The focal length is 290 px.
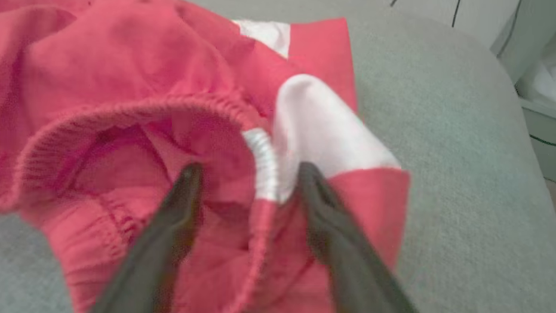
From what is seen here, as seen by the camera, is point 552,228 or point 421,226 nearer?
point 421,226

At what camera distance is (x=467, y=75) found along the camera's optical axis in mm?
285

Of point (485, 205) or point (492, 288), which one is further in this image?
point (485, 205)

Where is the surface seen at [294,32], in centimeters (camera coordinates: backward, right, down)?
(-17.8, 1.0, -7.6)

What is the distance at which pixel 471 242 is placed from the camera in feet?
0.526

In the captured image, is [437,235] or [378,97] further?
[378,97]

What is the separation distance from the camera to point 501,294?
146 millimetres

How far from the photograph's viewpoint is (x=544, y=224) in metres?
0.186

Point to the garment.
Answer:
(105, 58)

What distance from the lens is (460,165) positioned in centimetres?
19.7

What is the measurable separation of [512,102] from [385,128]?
0.159m

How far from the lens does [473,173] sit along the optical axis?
7.73 inches

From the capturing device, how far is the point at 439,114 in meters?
0.229

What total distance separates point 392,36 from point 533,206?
0.664 feet

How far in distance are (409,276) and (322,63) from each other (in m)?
0.111

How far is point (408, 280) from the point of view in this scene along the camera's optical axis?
13.5cm

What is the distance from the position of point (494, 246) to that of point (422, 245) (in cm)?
4.6

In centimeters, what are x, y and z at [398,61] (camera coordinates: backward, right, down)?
(-27.0, 10.7, -8.5)
